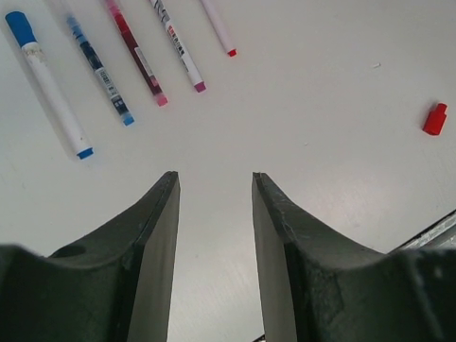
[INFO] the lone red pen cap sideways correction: 230 millimeters to the right
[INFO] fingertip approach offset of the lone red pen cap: 178 millimeters
